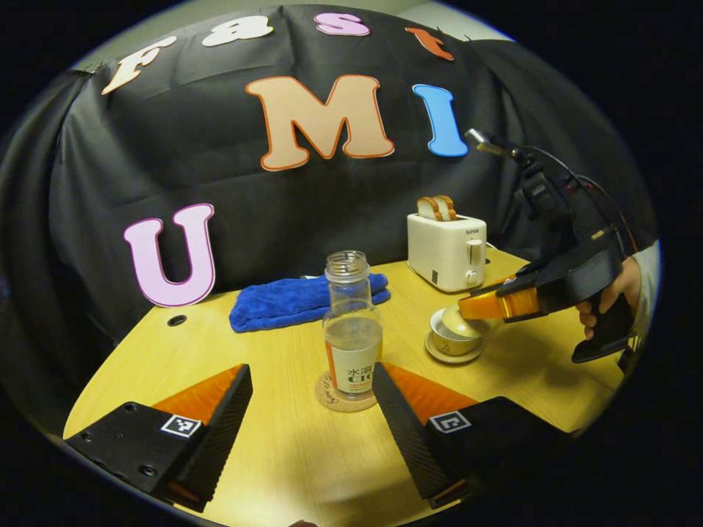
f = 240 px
(1) What's the z-distance of the teacup at column 454, row 338 from the camera?
Solution: Looks like 269 mm.
(2) What's the z-distance of the coaster at column 337, row 400 from the camera?
Solution: Roughly 233 mm.
(3) Am I right that point column 203, row 417 is closer to the camera than point column 185, row 133, or not?
Solution: yes
